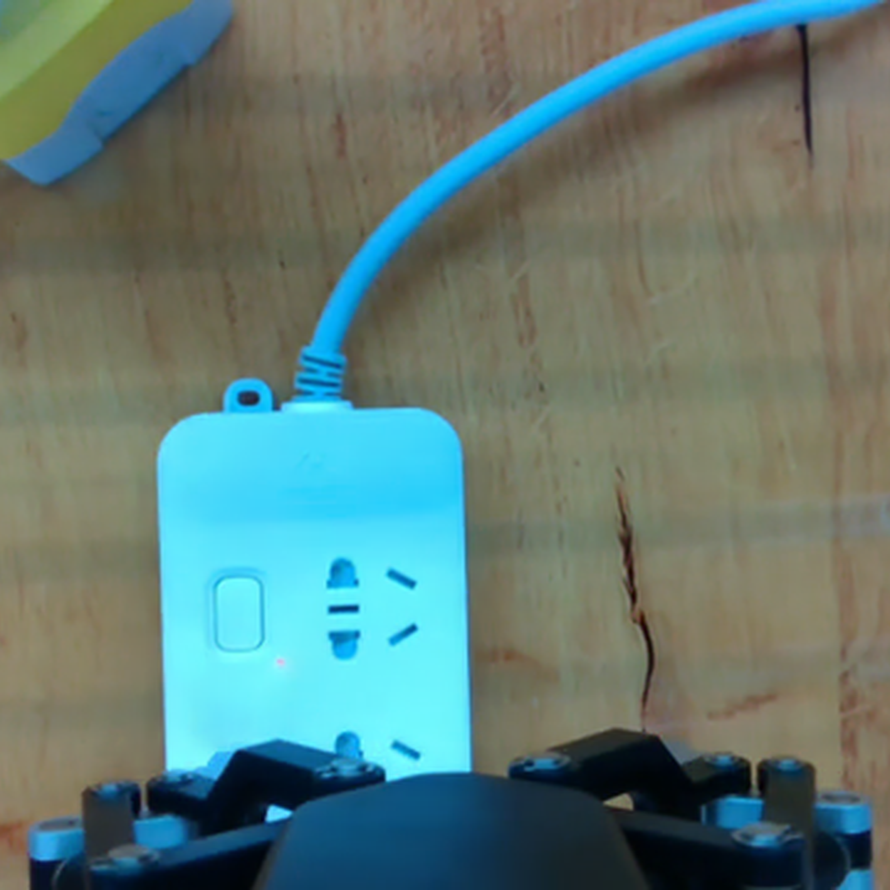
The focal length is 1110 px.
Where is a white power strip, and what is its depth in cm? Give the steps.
Pixel: (310, 490)
Endpoints: (160, 584), (462, 575)
Span in pixels = √((462 − 160)² + (584 − 575)²) = 302 px
Actual span ≈ 7.2 cm
Distance from the camera = focal length × actual span ÷ span in pixels = 1110 × 7.2 ÷ 302 = 26.5 cm
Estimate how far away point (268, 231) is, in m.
0.30
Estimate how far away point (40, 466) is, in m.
0.29
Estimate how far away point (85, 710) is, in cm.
29.6
